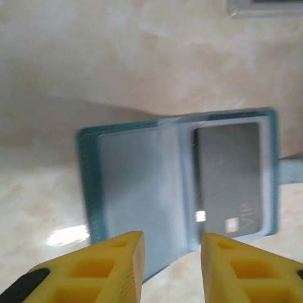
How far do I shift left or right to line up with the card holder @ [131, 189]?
2.7 centimeters left
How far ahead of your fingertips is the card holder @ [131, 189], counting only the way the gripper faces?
6.6 centimeters
